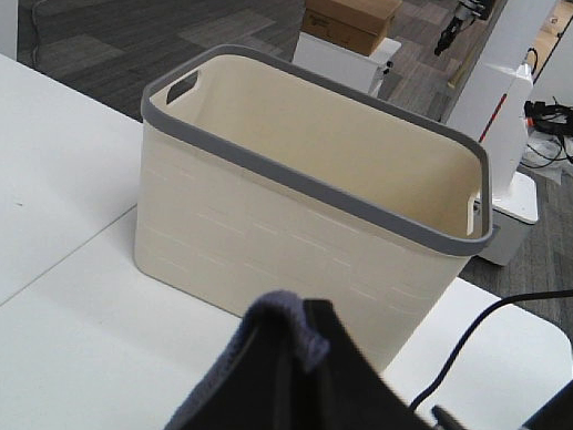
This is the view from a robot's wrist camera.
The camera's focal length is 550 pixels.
1. How far away does the spot at column 146, row 367 sit from the point where this was shot? I need it in feet.
1.7 feet.
2. Range to the spot at column 569, row 218? I need it in feet.
8.8 feet.
3. What's the camera depth reading for the spot at column 263, row 12? I need it in feet.
12.4 feet.
4. So how far away from us is the spot at column 571, row 201 in this picture? I need it in feet.
9.3 feet.
5. how far away is the spot at column 147, row 20 from the camera in this shot
I need it in feet.
10.1 feet.
6. which is deeper the spot at column 64, row 116 or the spot at column 530, row 359
The spot at column 64, row 116.
7. How long would a straight line from the spot at column 530, row 359 to the spot at column 64, row 116 be? I need it in feet.
2.4 feet.
